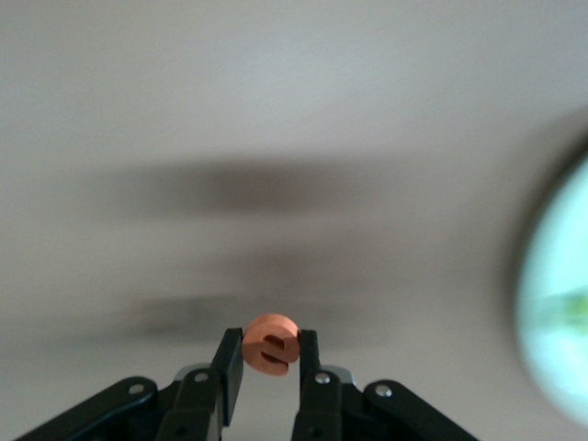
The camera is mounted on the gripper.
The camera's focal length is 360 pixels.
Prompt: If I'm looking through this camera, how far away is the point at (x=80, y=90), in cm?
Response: 17.9 cm, roughly.

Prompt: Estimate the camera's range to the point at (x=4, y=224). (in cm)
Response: Roughly 19.4 cm.

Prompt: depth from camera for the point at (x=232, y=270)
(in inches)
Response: Roughly 8.0 in.

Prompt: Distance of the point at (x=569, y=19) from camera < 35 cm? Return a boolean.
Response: True

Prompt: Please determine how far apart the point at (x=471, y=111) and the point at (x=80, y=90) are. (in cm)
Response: 20.2 cm

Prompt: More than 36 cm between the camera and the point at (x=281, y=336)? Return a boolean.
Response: False

